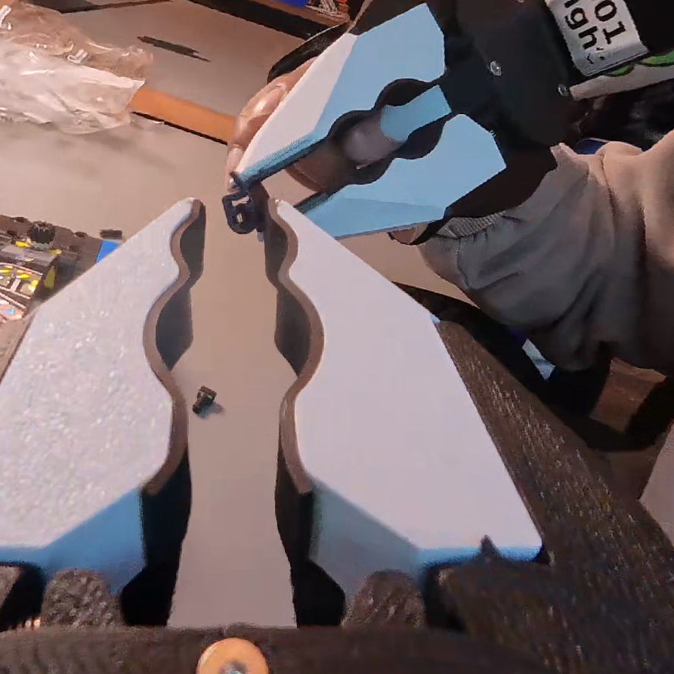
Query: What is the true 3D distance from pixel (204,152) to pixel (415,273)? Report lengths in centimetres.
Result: 27.5 cm.
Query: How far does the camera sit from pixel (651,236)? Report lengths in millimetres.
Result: 399 mm.
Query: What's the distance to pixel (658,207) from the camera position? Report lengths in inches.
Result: 15.7 in.
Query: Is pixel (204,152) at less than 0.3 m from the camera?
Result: Nope.
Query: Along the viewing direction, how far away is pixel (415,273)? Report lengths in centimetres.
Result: 55.0 cm.
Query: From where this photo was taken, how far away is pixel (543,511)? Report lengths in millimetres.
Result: 76 mm.
